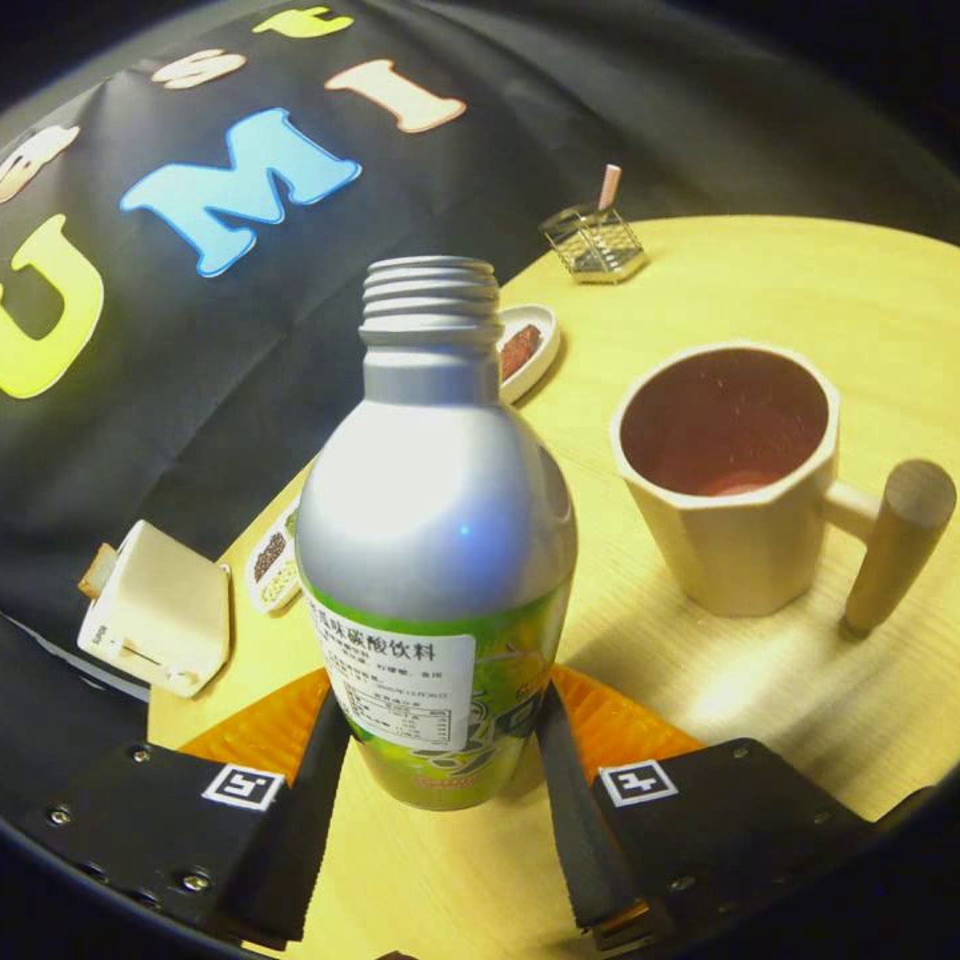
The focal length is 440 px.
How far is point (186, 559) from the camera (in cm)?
45.6
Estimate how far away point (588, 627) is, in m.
0.221
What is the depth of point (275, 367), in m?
0.624
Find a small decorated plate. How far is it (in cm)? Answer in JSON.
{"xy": [274, 571], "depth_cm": 44.6}
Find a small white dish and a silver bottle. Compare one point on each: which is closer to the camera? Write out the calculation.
Small white dish: at (534, 315), depth ≈ 47.8 cm
Silver bottle: at (434, 524), depth ≈ 7.4 cm
Depths: 7.4 < 47.8
Closer to the camera: silver bottle
